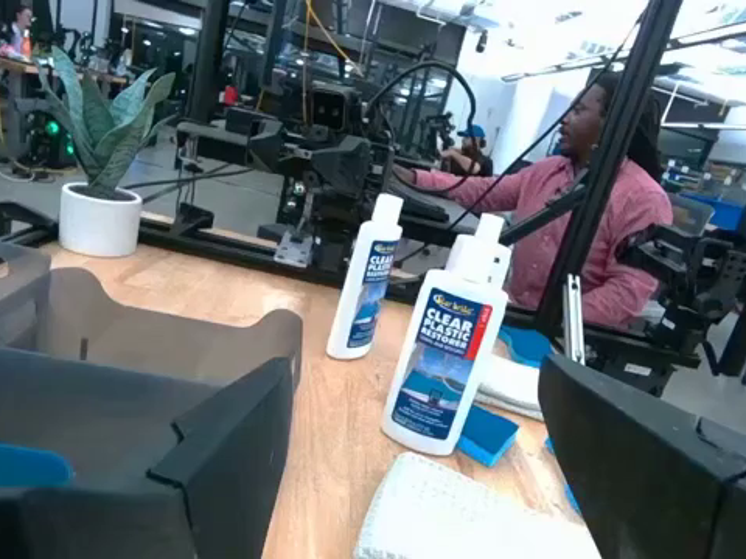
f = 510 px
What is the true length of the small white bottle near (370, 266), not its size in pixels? 180 mm
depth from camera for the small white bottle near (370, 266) 511 mm
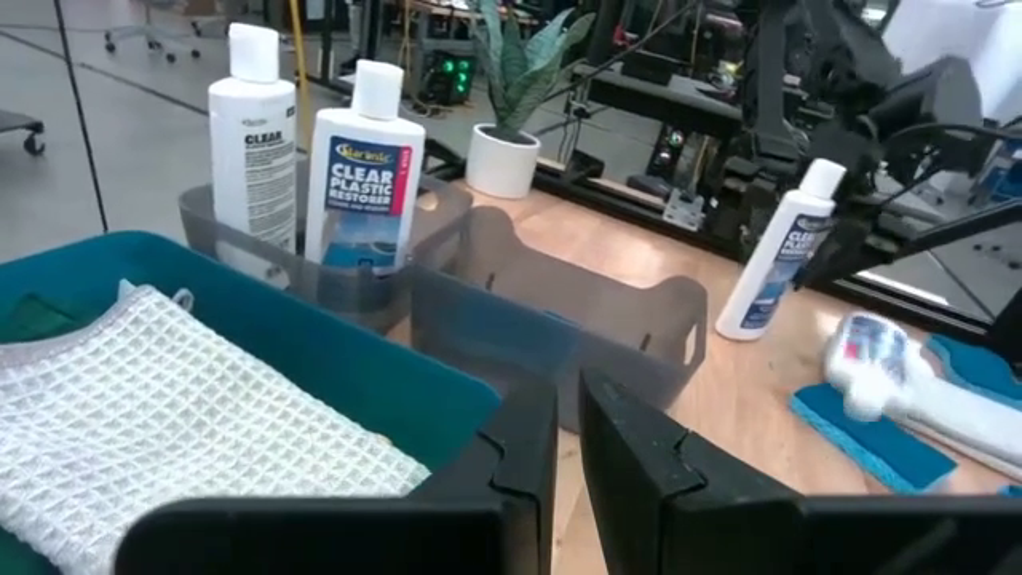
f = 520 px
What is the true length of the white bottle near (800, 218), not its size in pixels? 176 mm
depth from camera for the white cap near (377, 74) 292 mm
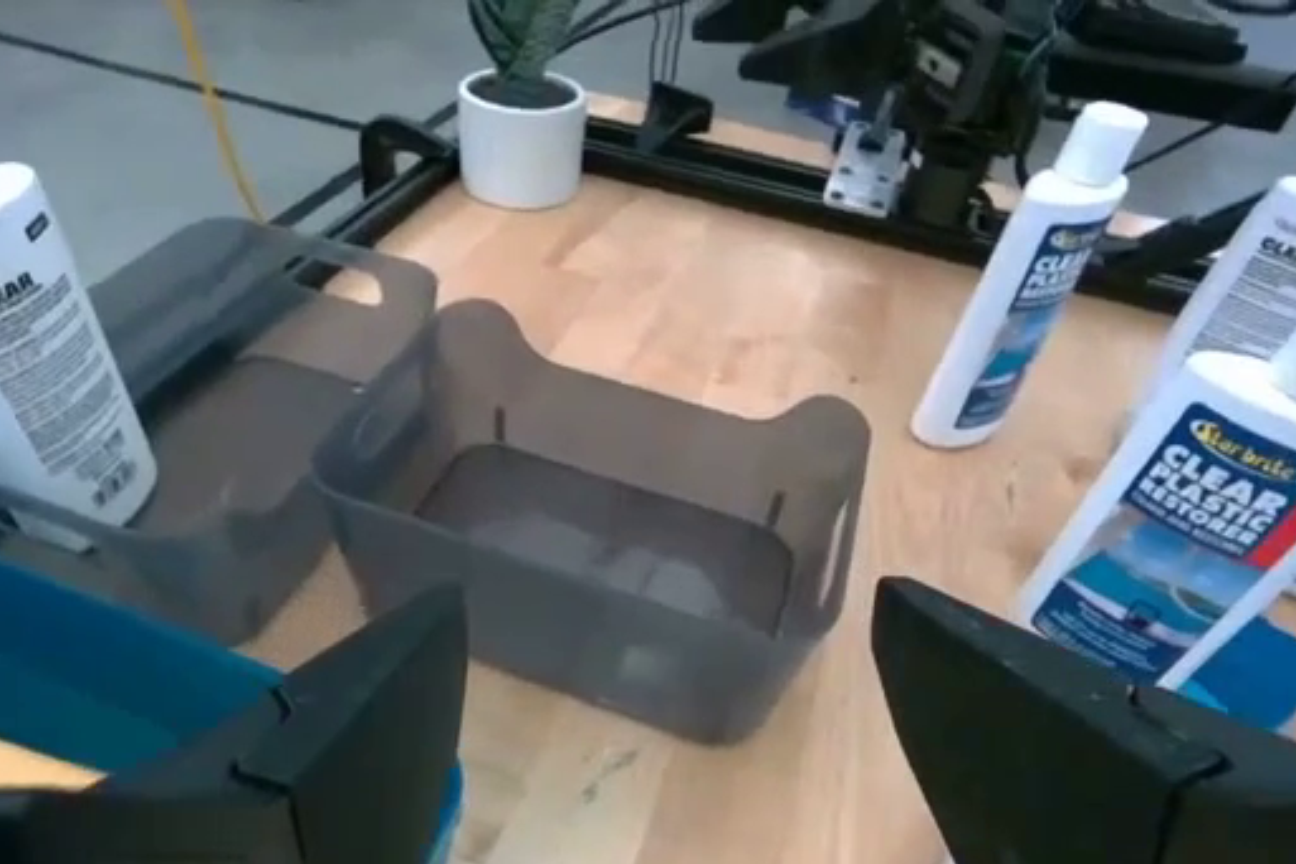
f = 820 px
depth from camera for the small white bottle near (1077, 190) 359 mm
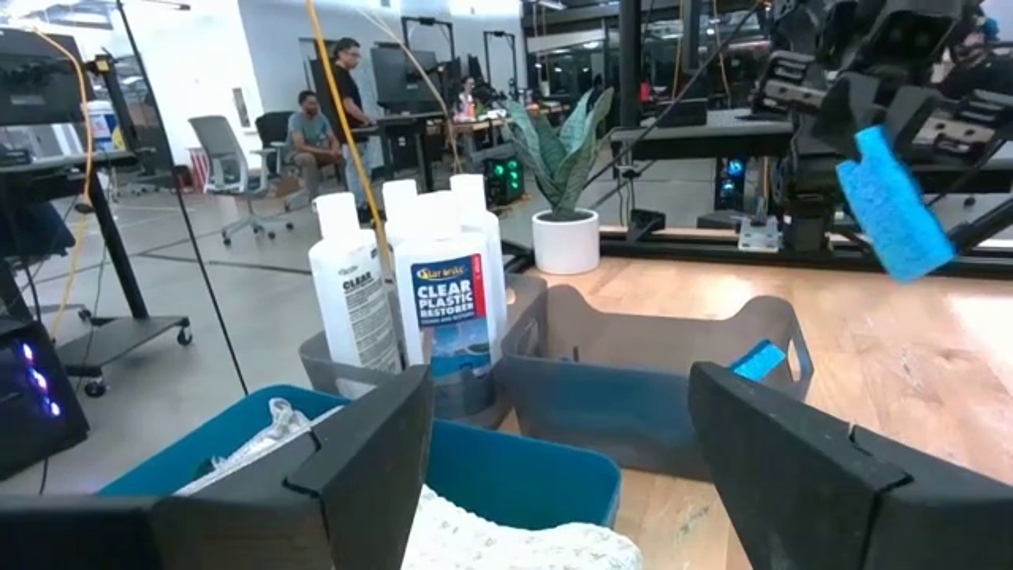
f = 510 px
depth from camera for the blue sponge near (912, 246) 342 mm
